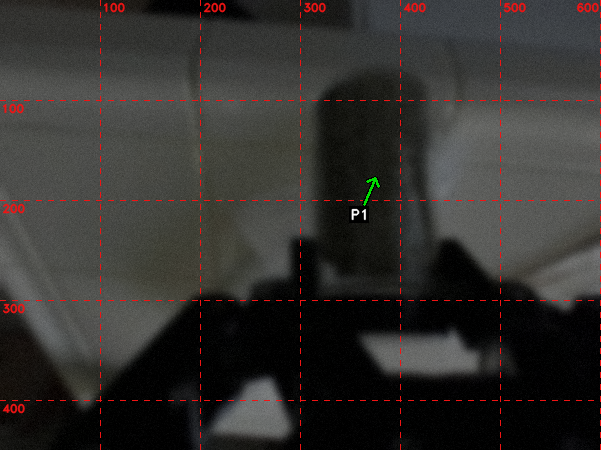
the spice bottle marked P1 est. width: 37 mm
